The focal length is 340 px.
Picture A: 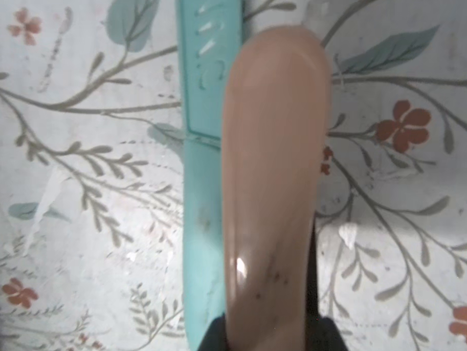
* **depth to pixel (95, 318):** 15.9cm
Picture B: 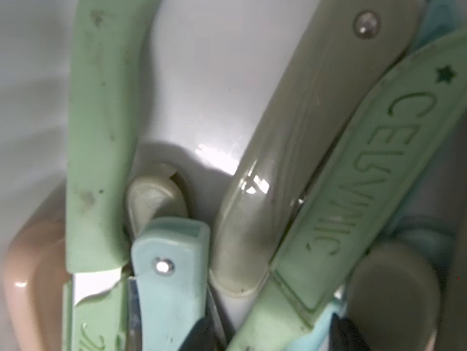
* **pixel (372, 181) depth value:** 7.5cm
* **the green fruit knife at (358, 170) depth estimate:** 7.5cm
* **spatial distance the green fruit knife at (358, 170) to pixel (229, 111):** 4.2cm
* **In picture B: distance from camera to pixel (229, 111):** 10.0cm
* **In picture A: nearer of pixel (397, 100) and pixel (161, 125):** Pixel (397, 100)
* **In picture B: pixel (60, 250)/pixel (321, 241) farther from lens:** Pixel (60, 250)
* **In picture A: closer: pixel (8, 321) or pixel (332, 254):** Pixel (332, 254)
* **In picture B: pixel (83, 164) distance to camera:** 10.1cm
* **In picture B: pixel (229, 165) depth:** 10.7cm
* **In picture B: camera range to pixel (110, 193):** 10.4cm
